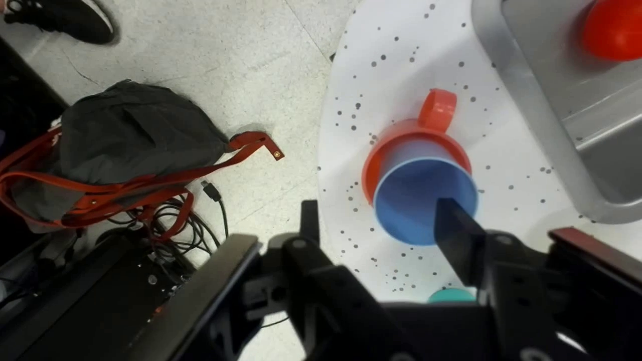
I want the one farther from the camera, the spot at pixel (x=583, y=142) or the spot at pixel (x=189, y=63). The spot at pixel (x=189, y=63).
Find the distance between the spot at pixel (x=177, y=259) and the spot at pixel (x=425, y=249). 85.1 centimeters.
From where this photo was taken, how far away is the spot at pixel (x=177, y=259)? 97.1 centimeters.
